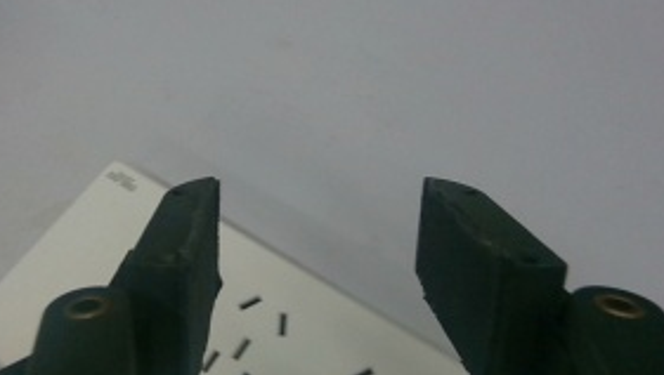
Quick one: depth of the spot at 518,246? About 3.1 inches from the camera.
What distance is the spot at 391,194 from the camera at? Approximately 9.0 inches.
Please compare the spot at 150,305 and the spot at 246,104 and say which is nearer to the camera. That would be the spot at 150,305.
Estimate the distance between the camera and the spot at 334,74. Estimated at 10.4 inches.
From where this photo was taken, how far away is the spot at 544,22? It's about 11.1 inches away.
What's the depth of the spot at 164,175 in this frame? Close to 9.1 inches.
